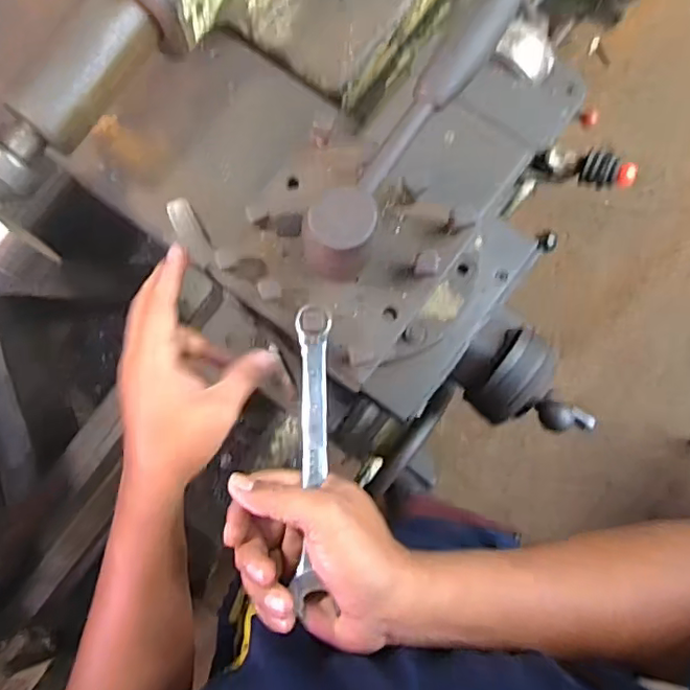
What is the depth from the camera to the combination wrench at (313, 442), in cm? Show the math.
Opposite edges: (309, 305), (303, 613)
Real span across the line of sight ≈ 19.4 cm
Span in the image = sqrt((309 - 303)^2 + (613 - 305)^2) = 308 px
Focal length ≈ 610 px
Distance = focal length * real span / span in the image = 610 * 19.4 / 308 = 38.4 cm
